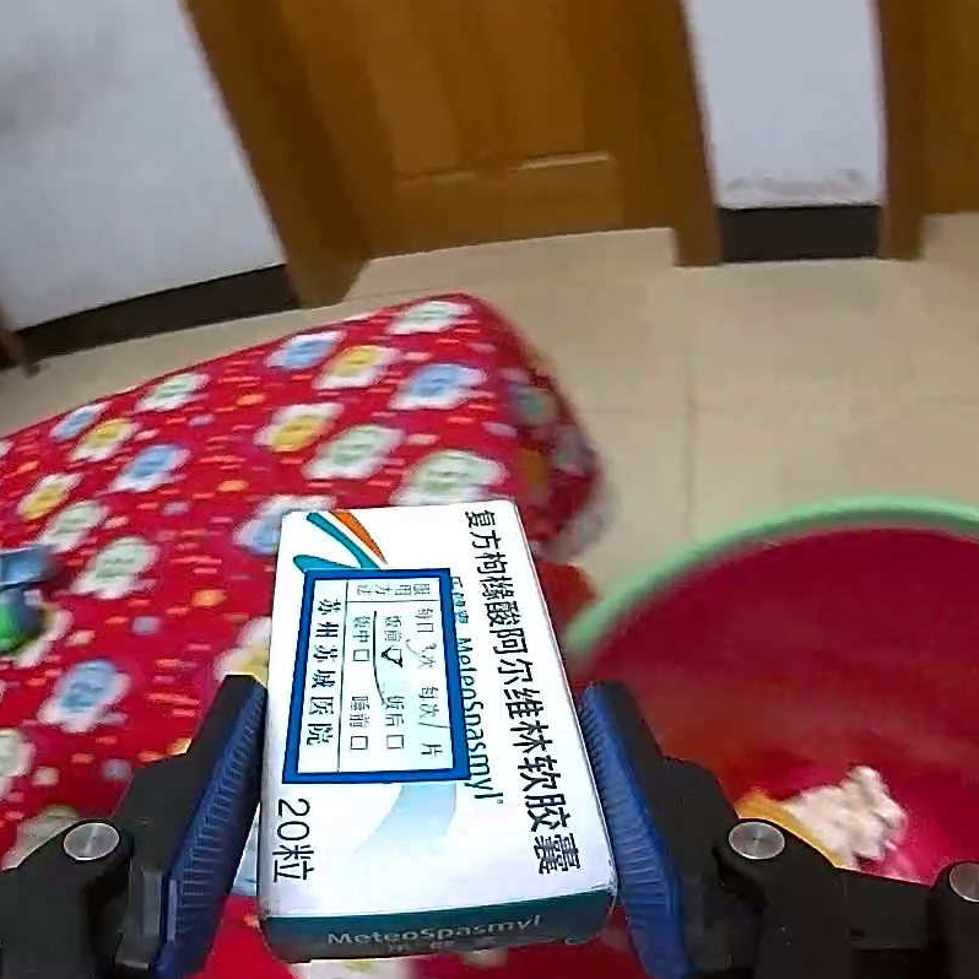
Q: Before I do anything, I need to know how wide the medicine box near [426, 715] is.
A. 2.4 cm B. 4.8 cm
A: B
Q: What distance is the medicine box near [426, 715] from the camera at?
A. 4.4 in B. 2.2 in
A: A
